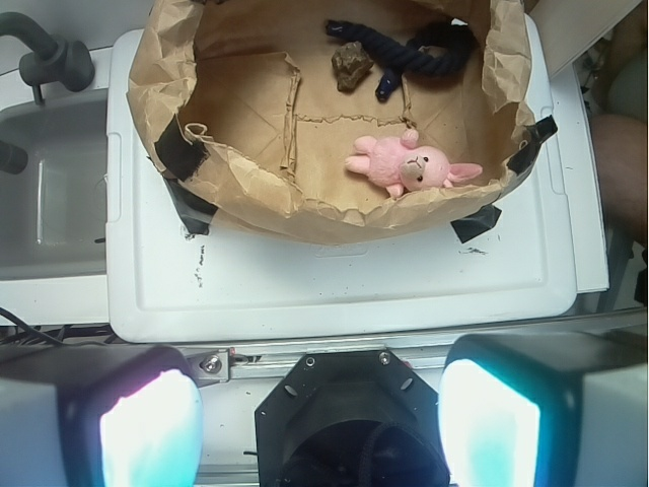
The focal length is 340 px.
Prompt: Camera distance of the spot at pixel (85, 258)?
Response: 0.306 m.

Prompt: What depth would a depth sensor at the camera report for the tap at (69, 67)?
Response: 0.300 m.

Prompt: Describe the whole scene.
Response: An open brown paper bag, held with black tape, sits on a white surface and holds a pink plush toy, a dark rope-like item and a small brown lump. A grey sink with a dark tap is on the left. Part of a black gripper or mount with two brightly glowing pads is at the bottom.

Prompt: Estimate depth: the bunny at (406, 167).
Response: 0.252 m.

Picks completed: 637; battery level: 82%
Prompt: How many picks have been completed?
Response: 637 picks have been completed.

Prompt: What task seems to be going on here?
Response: Picking items from a paper bag

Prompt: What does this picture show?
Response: It shows a robot's or gripper's view of an open brown paper bag on a white surface, with a pink stuffed animal and a couple of other small items inside.

